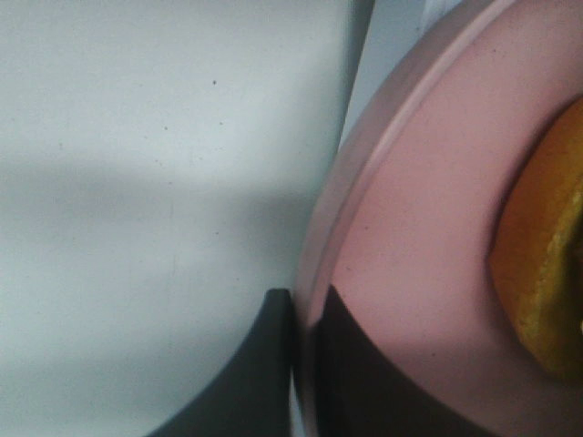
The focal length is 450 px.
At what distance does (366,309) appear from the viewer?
0.122 meters

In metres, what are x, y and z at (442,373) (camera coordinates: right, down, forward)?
(0.046, 0.052, 0.140)

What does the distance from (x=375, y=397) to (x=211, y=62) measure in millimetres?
123

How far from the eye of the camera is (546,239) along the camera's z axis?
122mm

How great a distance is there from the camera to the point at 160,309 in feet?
0.552

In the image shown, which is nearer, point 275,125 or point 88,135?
point 88,135

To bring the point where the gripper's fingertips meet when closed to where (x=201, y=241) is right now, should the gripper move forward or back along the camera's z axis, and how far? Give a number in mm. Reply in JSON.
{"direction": "forward", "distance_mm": 51}

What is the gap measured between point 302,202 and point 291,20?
0.071 meters

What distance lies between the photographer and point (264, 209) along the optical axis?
0.183 m

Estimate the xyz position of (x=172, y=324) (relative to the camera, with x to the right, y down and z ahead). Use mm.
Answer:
(-45, 46, 172)

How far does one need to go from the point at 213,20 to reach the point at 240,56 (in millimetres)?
15

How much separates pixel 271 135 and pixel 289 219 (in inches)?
1.46

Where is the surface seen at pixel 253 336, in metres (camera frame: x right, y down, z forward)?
(-0.008, 0.027, 0.090)

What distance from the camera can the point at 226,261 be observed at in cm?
17.9

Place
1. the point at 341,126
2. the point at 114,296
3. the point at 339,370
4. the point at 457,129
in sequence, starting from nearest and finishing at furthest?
the point at 339,370 → the point at 457,129 → the point at 114,296 → the point at 341,126

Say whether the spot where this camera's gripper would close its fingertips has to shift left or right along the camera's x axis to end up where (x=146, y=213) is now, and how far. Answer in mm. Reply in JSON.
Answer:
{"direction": "left", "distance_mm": 50}

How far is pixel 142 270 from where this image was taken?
6.34 inches

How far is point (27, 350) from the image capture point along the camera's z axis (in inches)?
5.77

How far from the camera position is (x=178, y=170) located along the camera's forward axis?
0.524 feet

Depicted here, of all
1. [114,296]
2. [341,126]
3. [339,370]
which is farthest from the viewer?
[341,126]

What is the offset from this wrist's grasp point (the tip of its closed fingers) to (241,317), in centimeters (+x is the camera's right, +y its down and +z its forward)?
(-2.1, 1.7, 6.9)

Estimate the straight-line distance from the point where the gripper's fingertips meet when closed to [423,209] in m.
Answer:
0.045

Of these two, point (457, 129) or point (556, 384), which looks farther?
point (556, 384)

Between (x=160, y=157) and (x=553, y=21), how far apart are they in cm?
12.0

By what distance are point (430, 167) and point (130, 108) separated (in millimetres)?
94

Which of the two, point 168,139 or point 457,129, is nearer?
point 457,129

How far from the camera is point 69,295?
150mm
